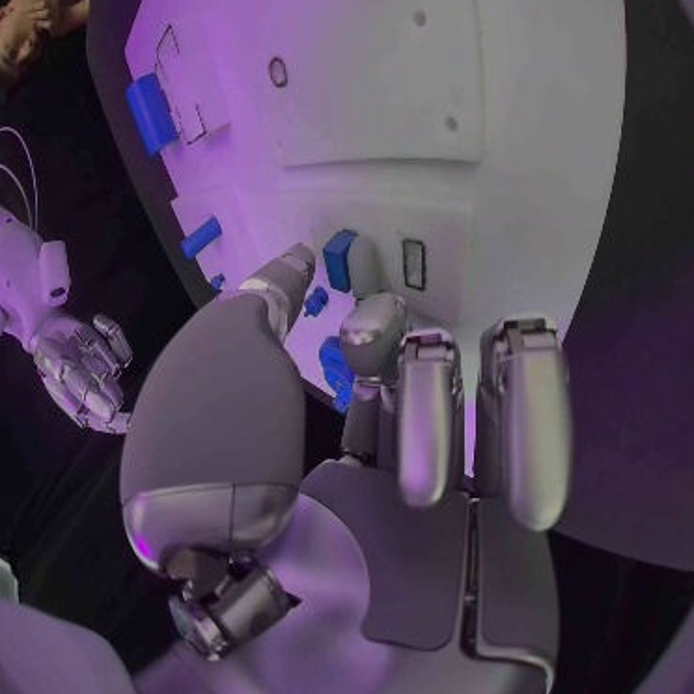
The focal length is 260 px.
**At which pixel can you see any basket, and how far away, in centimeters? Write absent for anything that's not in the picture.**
absent

**depth check: the gear seen at (x=334, y=370) vs pixel (x=340, y=198), which is farther
Write absent for anything that's not in the picture.**
It's the gear seen at (x=334, y=370).

**whether pixel (x=174, y=194) is farther from the viewer than pixel (x=180, y=135)**
yes

